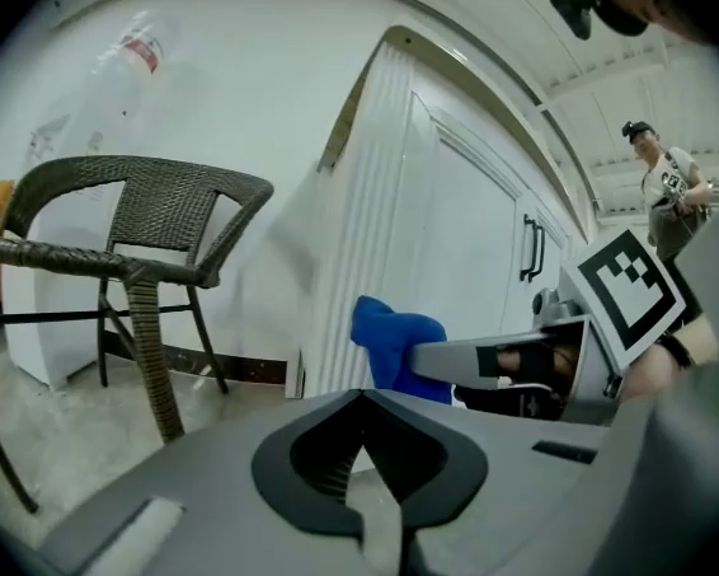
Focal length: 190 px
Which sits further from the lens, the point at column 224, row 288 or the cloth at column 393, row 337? The more distant is the point at column 224, row 288.
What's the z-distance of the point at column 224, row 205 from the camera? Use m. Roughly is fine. 0.52 m from the camera.
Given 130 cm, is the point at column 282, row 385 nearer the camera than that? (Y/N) Y
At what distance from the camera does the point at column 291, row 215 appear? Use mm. It's roughly 598 mm from the lens.
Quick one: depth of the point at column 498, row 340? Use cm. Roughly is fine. I'd estimate 10 cm.
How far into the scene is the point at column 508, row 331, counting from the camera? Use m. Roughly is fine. 0.28 m or so.
